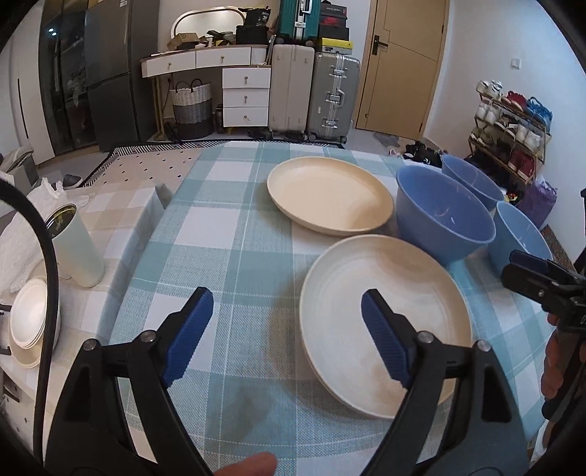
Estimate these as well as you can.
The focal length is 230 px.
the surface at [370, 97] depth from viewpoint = 2283 mm
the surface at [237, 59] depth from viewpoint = 1465 mm
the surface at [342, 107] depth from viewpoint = 1777 mm
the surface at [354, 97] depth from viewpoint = 1712 mm
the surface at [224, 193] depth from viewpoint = 393 mm
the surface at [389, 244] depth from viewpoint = 283 mm
